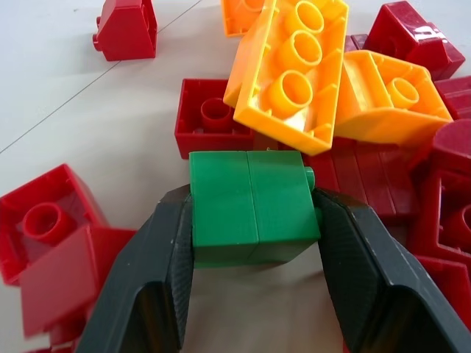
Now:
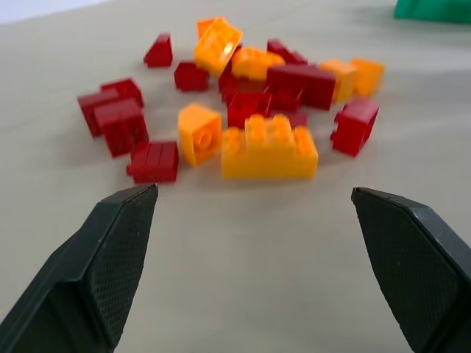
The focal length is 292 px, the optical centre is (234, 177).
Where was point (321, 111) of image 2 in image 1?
out of view
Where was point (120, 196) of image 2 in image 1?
on the gripper
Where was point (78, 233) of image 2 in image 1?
on the gripper
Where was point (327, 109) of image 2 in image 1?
out of view
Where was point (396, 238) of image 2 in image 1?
on the gripper
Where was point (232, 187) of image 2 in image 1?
out of view
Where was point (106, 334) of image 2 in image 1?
on the gripper
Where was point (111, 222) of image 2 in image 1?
on the gripper
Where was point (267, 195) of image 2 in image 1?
out of view
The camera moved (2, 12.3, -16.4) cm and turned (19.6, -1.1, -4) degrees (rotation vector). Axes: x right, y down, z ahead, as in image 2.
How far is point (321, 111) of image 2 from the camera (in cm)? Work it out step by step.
In image 1: out of view, so can't triangulate
Depth by eye ≈ 25.7 cm
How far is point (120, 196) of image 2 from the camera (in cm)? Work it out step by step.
In image 1: it moves with the camera, so can't triangulate
Depth by eye ≈ 8.1 cm
